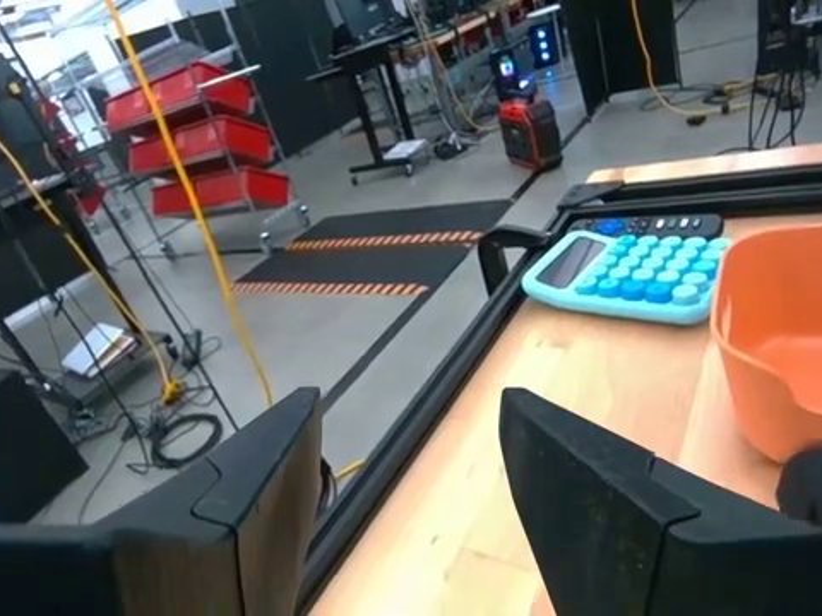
### whats the distance to the orange bin near <816, 296> from the gripper fingers
Report lengths in cm.
35.6 centimeters

